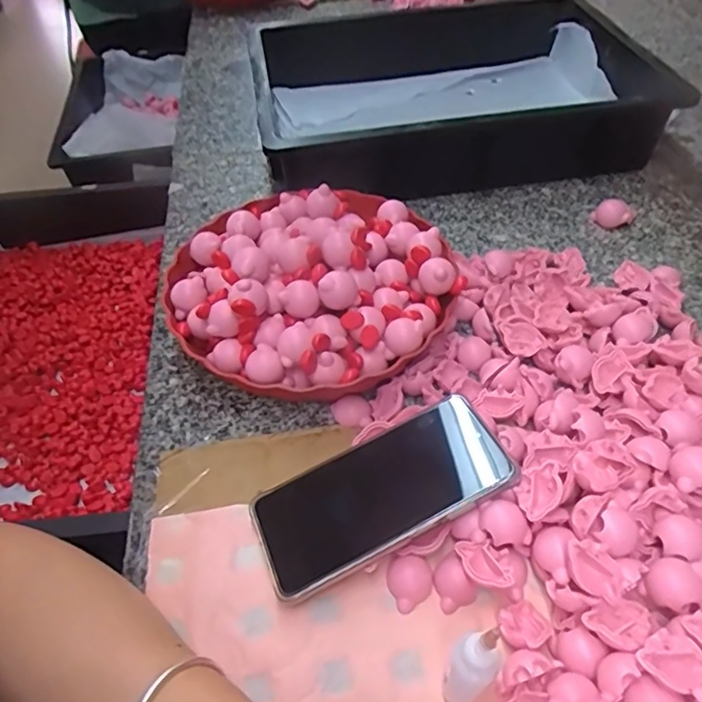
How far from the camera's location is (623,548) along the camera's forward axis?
0.330 meters

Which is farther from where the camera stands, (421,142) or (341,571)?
(421,142)

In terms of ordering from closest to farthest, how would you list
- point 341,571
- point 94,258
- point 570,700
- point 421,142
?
1. point 570,700
2. point 341,571
3. point 421,142
4. point 94,258

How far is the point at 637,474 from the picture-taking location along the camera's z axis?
361 millimetres

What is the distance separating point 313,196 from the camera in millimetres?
516

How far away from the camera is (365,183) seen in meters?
0.585

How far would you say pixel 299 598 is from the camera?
34.1 centimetres

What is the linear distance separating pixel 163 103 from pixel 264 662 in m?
1.122

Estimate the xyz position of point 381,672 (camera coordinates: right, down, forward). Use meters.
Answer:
(0.017, 0.182, 0.326)

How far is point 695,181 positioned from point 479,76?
1.006ft

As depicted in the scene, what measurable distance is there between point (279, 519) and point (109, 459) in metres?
0.395

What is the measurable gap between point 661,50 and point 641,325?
0.590 meters

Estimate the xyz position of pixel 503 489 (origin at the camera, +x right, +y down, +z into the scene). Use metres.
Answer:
(0.094, 0.086, 0.356)

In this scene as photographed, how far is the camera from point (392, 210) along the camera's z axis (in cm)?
51.1

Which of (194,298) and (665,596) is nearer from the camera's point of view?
(665,596)

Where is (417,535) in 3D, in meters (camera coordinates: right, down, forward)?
(0.041, 0.112, 0.350)

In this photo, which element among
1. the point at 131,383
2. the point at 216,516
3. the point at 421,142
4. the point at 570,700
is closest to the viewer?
the point at 570,700

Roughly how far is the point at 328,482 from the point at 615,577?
0.178 m

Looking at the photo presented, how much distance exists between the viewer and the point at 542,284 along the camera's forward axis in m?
0.510

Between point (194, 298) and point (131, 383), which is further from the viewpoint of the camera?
point (131, 383)

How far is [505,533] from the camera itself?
0.346 meters

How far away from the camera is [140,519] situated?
1.287ft

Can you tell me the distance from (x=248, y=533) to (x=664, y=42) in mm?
902
